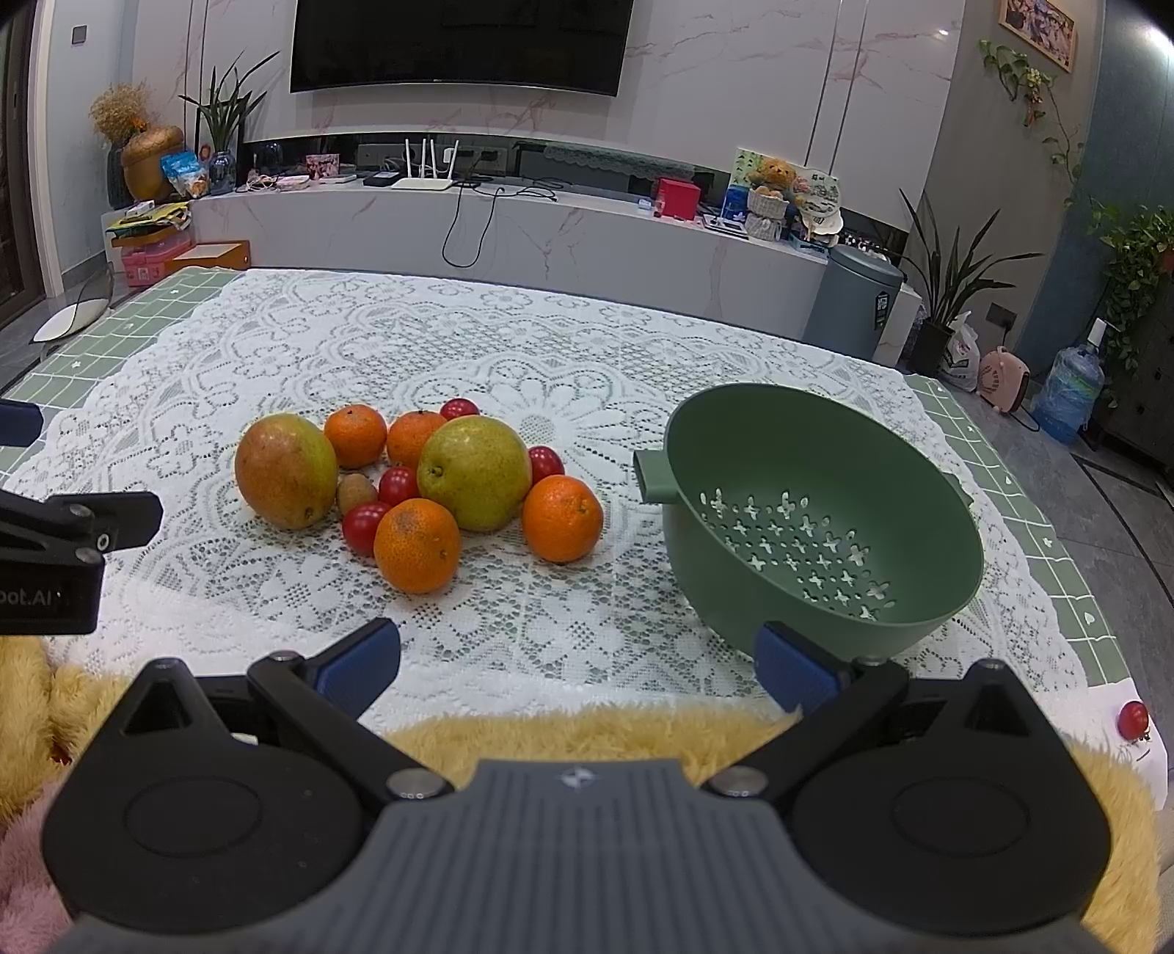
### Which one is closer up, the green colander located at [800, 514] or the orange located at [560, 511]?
the orange

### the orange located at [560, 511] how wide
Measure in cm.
approximately 4.4 cm

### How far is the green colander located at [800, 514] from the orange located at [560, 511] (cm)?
approximately 18.4 cm

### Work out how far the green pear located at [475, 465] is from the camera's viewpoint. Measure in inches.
approximately 11.2 in

